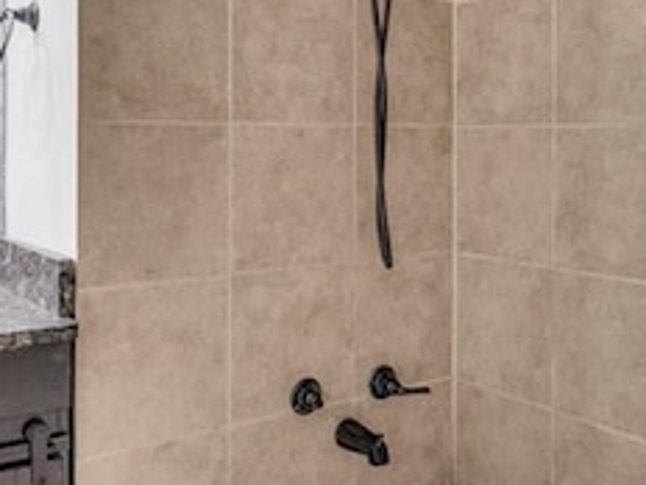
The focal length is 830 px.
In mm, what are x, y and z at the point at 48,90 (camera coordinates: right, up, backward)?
(-570, 323, -1741)

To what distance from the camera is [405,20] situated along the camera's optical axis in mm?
1975

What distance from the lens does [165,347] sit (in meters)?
1.75

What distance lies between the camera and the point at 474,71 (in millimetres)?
2011

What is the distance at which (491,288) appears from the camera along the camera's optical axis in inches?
80.3

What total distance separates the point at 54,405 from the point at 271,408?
0.47m

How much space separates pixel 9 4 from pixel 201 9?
57 centimetres

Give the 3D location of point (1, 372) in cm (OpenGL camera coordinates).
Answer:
(-58, -23, -159)

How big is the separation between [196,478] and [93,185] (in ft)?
2.14

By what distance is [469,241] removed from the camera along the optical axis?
2.09m

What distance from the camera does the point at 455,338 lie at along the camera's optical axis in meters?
2.17

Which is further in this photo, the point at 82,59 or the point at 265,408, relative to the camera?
the point at 265,408

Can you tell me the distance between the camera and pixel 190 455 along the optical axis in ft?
5.92

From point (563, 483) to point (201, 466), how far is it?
31.3 inches

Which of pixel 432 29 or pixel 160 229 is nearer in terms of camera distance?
pixel 160 229

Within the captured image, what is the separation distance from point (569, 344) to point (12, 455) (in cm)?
115

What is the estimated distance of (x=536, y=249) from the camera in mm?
1906

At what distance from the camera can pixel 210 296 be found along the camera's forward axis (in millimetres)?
1783

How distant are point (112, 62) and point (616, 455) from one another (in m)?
1.30

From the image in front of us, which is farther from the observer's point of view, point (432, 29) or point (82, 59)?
point (432, 29)

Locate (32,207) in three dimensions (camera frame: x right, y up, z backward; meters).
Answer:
(-0.64, 0.09, -1.87)
